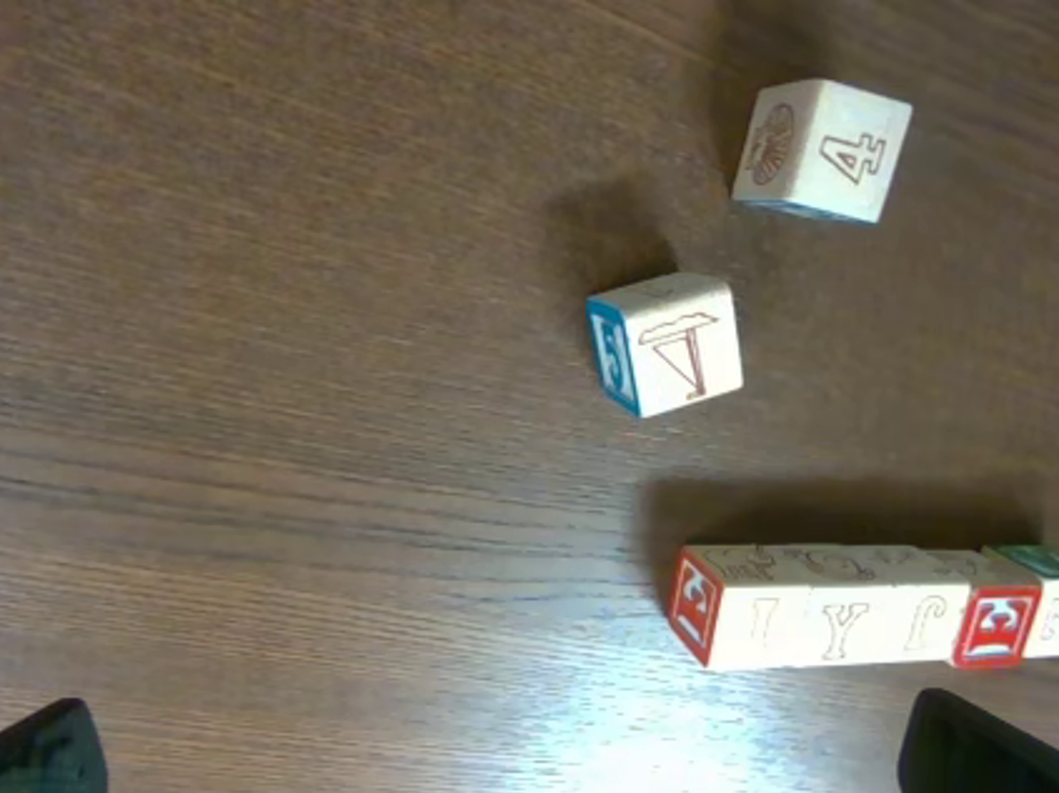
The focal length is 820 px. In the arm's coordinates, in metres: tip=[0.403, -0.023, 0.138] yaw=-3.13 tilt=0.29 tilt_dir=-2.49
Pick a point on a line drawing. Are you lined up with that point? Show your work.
Line drawing: pixel (674, 333)
Where the gripper would land: (386, 427)
Offset right in the picture ≈ 0.072 m
Offset up in the picture ≈ 0.029 m
Picture right, in the arm's axes = (cos(yaw), sin(yaw)) = (cos(-3.13), sin(-3.13)) = (-1.000, -0.012)
Picture up, in the arm's axes = (-sin(yaw), cos(yaw)) = (0.012, -1.000)
Move = offset right * picture right + offset up * picture up = 0.072 * (-1.000, -0.012) + 0.029 * (0.012, -1.000) = (-0.072, -0.030) m
Target = tip + move = (0.403, -0.023) + (-0.072, -0.030) = (0.331, -0.053) m
Distance to move = sqrt((-0.072)^2 + (-0.030)^2) = 0.078 m
Lined up (within 0.02 m)? 0.078 >= 0.02, so no
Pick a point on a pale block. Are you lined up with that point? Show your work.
Pale block: pixel (824, 138)
Where the gripper would land: (386, 427)
Offset right in the picture ≈ 0.110 m
Offset up in the picture ≈ 0.079 m
Picture right, in the arm's axes = (cos(yaw), sin(yaw)) = (cos(-3.13), sin(-3.13)) = (-1.000, -0.012)
Picture up, in the arm's axes = (-sin(yaw), cos(yaw)) = (0.012, -1.000)
Move = offset right * picture right + offset up * picture up = 0.110 * (-1.000, -0.012) + 0.079 * (0.012, -1.000) = (-0.109, -0.080) m
Target = tip + move = (0.403, -0.023) + (-0.109, -0.080) = (0.294, -0.103) m
Distance to move = sqrt((-0.109)^2 + (-0.080)^2) = 0.135 m
Lined up (within 0.02 m)? 0.135 >= 0.02, so no
